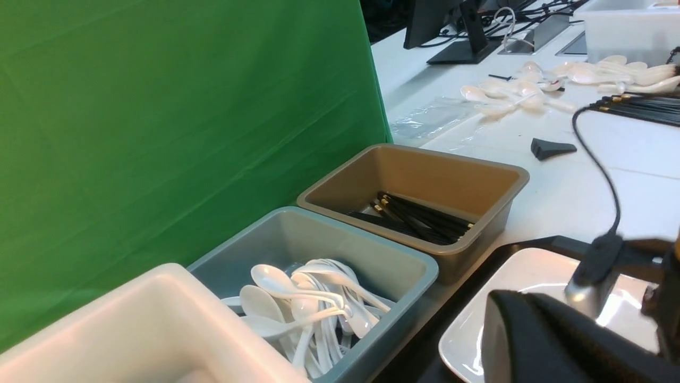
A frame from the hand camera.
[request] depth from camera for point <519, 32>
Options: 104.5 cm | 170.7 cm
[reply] 170.7 cm
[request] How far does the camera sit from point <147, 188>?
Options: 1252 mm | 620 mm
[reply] 620 mm
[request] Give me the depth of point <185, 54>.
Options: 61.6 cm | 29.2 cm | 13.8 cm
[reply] 61.6 cm
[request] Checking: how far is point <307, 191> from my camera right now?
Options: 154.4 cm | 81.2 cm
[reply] 81.2 cm
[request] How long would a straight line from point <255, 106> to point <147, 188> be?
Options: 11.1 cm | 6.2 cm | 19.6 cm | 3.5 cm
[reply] 19.6 cm
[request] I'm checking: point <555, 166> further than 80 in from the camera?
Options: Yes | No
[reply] No
